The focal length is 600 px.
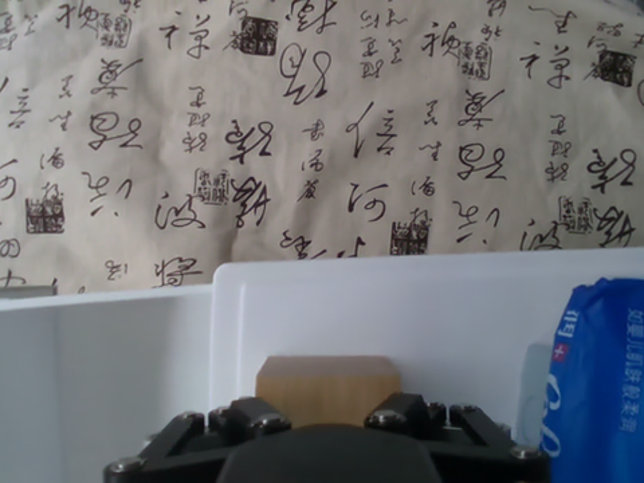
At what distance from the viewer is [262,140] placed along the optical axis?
1.662 ft

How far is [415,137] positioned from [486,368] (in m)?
0.255

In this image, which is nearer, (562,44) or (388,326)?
(388,326)

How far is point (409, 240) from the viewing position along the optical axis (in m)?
0.504

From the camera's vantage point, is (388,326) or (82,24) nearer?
(388,326)

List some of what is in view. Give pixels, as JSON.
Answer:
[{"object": "cube", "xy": [328, 376]}]

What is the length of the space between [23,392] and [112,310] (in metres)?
0.072

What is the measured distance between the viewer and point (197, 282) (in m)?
0.488

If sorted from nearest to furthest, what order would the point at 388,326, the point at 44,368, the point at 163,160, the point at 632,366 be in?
the point at 632,366, the point at 388,326, the point at 44,368, the point at 163,160

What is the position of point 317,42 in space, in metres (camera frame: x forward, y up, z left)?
(0.513, 0.169, 0.004)

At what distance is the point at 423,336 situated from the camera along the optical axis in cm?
30.3

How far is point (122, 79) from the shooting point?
0.505 metres

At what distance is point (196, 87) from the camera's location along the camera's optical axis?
510 millimetres

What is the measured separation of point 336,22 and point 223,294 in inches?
11.97

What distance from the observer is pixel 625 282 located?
0.207m

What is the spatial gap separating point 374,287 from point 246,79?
0.276 metres

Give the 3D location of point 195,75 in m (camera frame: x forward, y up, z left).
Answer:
(0.510, 0.139, 0.106)

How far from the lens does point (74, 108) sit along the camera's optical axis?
502 mm
